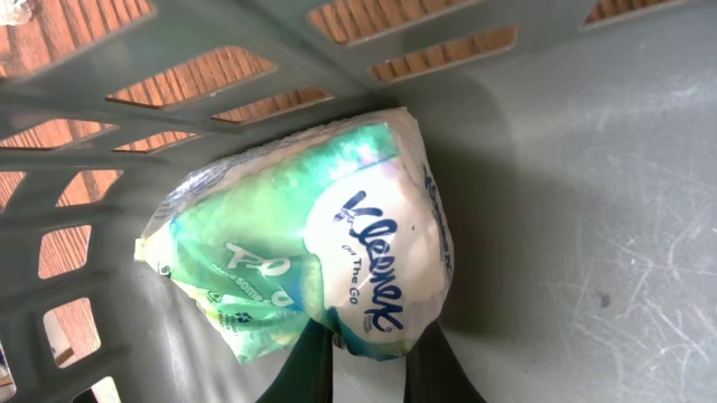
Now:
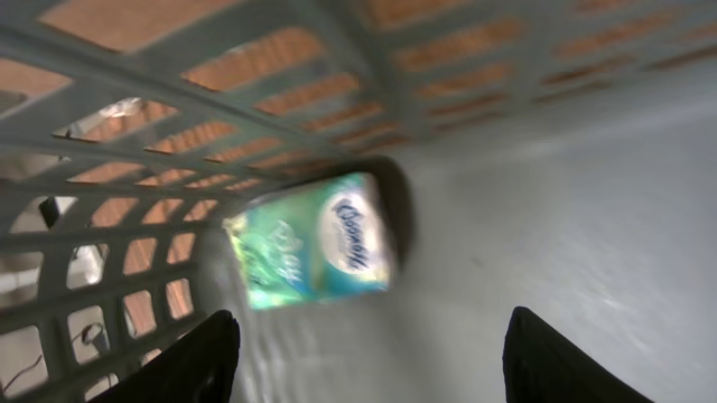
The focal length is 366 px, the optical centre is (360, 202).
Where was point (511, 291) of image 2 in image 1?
[646, 346]
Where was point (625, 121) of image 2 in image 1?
out of view
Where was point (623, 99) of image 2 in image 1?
out of view
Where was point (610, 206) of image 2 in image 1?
out of view
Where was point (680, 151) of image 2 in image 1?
out of view
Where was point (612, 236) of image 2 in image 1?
out of view
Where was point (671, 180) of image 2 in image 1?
out of view
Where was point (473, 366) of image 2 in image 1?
out of view
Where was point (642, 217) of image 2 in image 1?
out of view
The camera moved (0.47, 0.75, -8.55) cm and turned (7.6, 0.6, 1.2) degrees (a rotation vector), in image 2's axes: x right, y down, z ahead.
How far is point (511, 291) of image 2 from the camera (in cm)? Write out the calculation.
Same point in image 1: (646, 346)
Lens distortion: small
Corrected for the turn = (646, 346) rotated by (-7.6, -0.6, -1.2) degrees = (661, 397)
Shift in x = 661 - 511 = 150 px
Pixels from centre = 661 - 360 = 301 px
Depth = (focal length * move right - pixels from centre * move ahead) / shift = (366 * 0.47 - 301 * (-8.55)) / 150 = (172.02 - (-2573.55)) / 150 = 2745.57 / 150 = 18.3 cm
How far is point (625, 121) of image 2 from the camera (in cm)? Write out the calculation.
Same point in image 1: out of view, so can't triangulate
Depth ~ 16.1 cm
